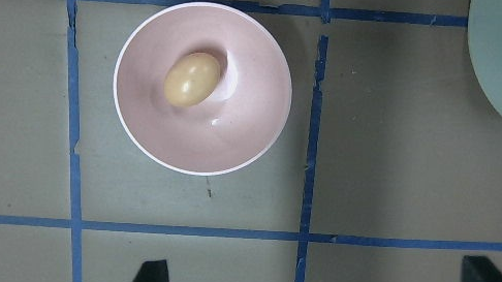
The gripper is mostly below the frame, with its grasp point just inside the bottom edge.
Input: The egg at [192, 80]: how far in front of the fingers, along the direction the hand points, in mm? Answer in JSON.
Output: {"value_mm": 278}
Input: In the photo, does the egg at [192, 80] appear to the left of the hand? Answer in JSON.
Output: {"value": true}
